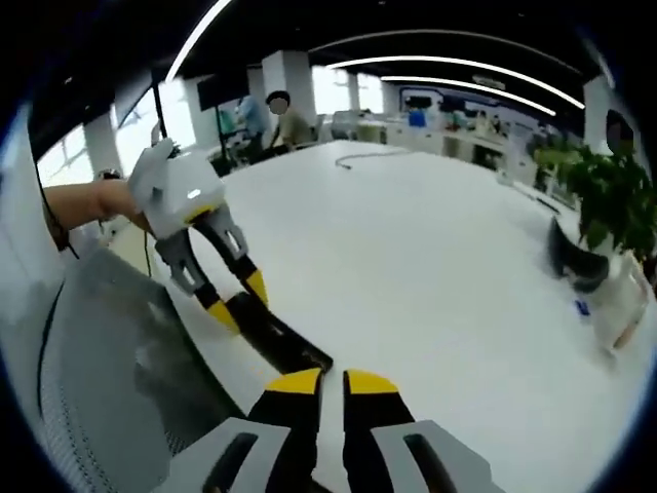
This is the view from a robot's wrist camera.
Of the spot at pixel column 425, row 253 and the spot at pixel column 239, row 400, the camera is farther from the spot at pixel column 425, row 253.
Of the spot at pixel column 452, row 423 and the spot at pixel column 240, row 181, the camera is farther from the spot at pixel column 240, row 181.
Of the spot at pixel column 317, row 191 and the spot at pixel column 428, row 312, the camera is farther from the spot at pixel column 317, row 191.
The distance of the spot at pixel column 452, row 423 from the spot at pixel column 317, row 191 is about 53.7 cm.
